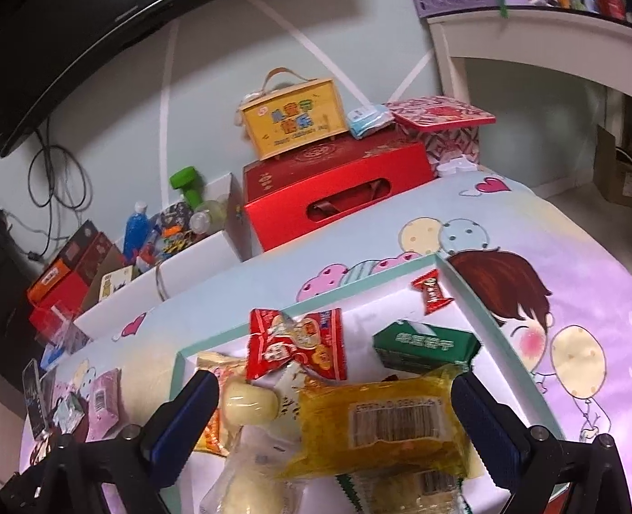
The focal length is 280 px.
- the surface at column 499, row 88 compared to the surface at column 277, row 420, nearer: The surface at column 277, row 420.
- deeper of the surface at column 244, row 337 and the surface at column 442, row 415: The surface at column 244, row 337.
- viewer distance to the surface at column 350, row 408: 12.6 cm.
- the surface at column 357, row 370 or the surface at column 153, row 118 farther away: The surface at column 153, row 118.
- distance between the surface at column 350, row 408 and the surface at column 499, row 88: 99.5 cm.
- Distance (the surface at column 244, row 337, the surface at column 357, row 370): 12.0 cm.
